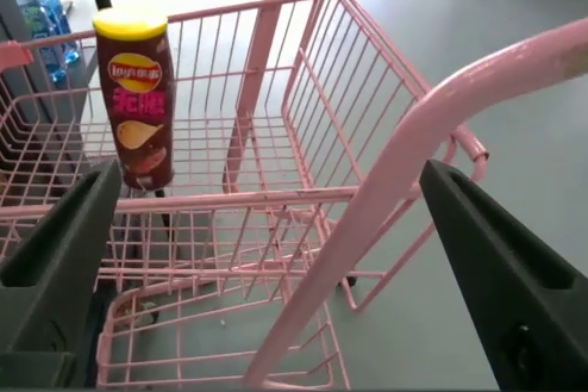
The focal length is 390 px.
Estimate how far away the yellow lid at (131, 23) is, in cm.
34.3
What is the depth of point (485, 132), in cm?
142.8
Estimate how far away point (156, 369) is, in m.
0.84
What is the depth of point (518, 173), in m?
1.30
